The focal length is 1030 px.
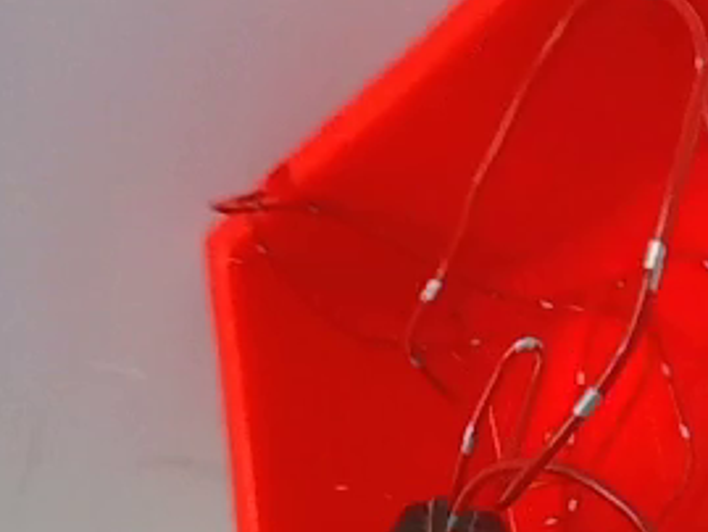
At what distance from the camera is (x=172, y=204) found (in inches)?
9.65

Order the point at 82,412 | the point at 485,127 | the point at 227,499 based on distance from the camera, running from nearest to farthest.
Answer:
1. the point at 485,127
2. the point at 82,412
3. the point at 227,499

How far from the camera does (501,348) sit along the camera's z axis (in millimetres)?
256

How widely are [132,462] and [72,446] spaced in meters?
0.017

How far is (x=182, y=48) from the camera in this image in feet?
0.767

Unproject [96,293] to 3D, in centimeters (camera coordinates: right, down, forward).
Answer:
(-5.7, 0.7, 24.3)

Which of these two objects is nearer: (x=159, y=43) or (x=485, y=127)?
(x=485, y=127)

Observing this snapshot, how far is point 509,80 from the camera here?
0.198 metres

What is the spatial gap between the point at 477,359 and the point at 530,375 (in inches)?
0.56

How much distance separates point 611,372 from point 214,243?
0.314 ft

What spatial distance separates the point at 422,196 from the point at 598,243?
4.5 centimetres

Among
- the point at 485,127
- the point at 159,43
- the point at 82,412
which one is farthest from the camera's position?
the point at 82,412

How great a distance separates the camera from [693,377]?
8.49 inches

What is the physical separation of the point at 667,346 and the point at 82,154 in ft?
0.433

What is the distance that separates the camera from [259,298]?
0.790 feet

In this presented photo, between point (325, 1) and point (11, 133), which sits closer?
point (11, 133)

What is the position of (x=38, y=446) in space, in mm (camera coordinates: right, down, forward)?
(-73, 43, 249)

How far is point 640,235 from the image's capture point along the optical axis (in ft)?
0.769

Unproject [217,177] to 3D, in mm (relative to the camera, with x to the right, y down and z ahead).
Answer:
(-31, -20, 249)

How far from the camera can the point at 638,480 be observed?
0.728 ft

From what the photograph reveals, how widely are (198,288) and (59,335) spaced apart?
34 mm

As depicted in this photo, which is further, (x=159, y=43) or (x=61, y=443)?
(x=61, y=443)

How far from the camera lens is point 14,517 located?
25.2 cm
